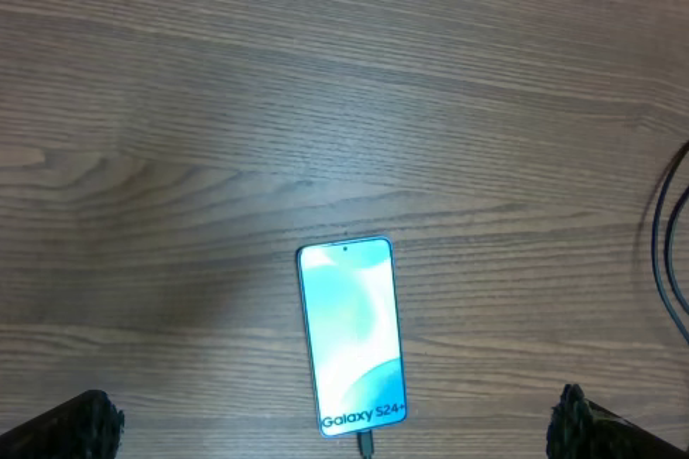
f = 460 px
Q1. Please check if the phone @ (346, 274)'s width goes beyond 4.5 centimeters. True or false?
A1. true

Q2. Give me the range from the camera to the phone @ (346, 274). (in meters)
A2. 0.362

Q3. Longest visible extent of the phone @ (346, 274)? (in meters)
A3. 0.157

